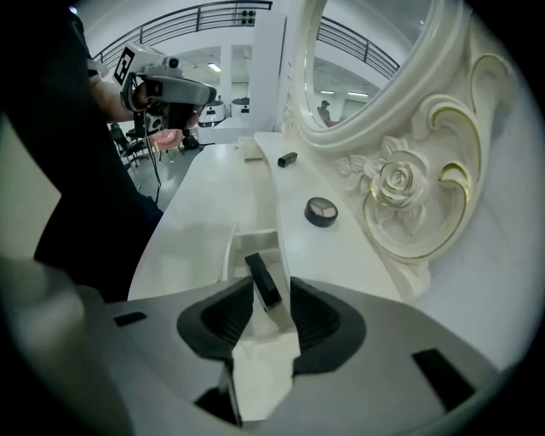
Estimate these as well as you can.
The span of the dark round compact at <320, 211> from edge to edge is 4.6 cm.
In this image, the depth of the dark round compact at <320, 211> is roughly 18.0 cm.
